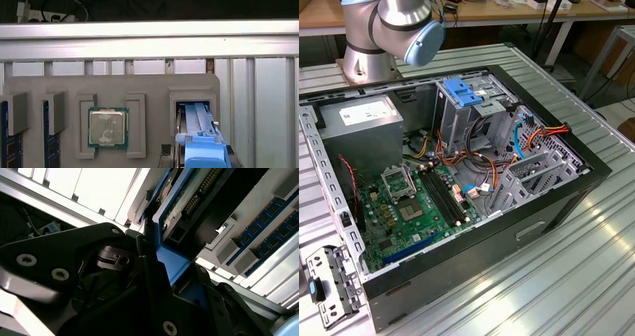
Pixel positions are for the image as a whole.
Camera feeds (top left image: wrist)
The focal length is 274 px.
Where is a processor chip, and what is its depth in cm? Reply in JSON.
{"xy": [108, 128], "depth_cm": 24.8}
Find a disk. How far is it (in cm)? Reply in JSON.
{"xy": [205, 162], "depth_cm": 11.9}
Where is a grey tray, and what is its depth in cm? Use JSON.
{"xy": [149, 88], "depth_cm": 26.1}
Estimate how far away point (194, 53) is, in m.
0.27
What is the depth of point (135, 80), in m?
0.26
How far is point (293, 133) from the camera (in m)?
0.27
